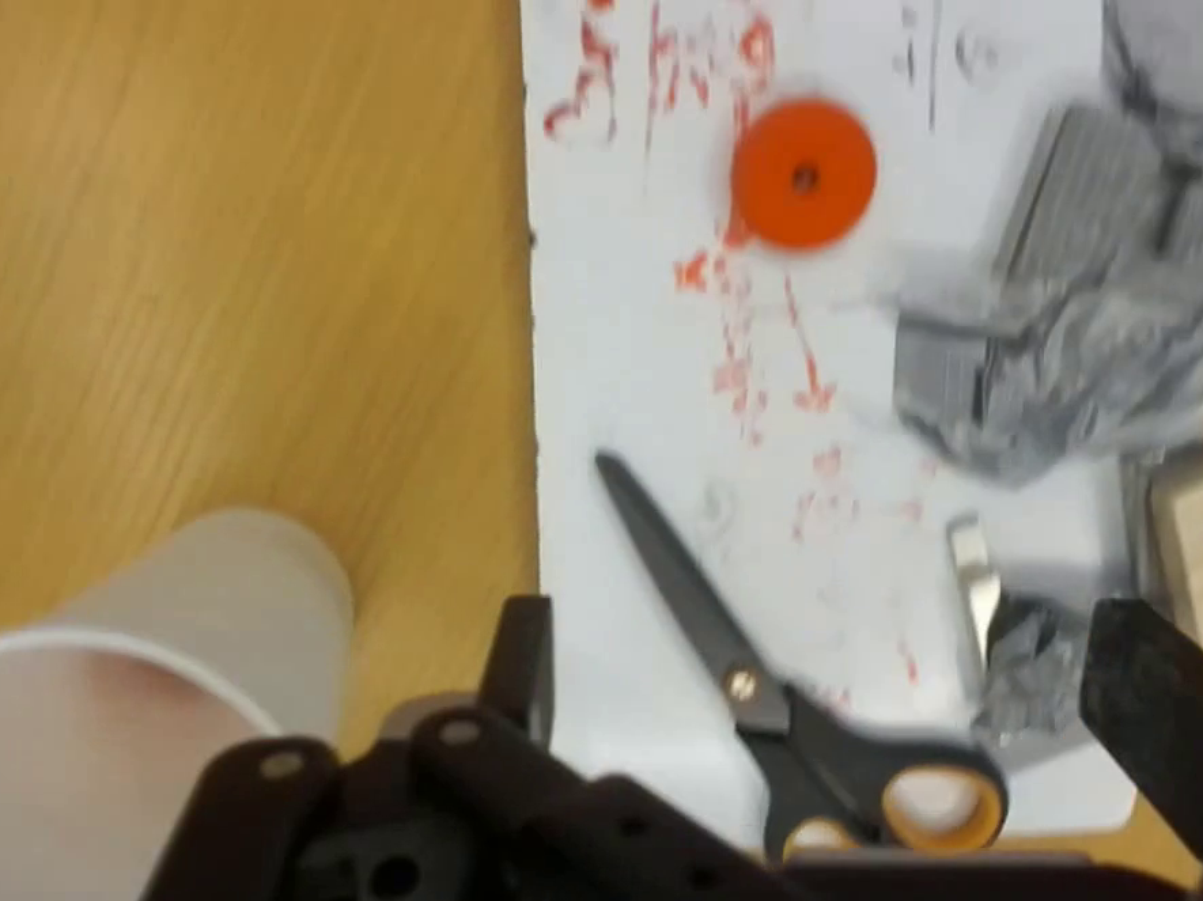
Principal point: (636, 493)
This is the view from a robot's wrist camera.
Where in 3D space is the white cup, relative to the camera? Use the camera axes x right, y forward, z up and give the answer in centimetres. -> (-14.0, 23.8, -5.9)
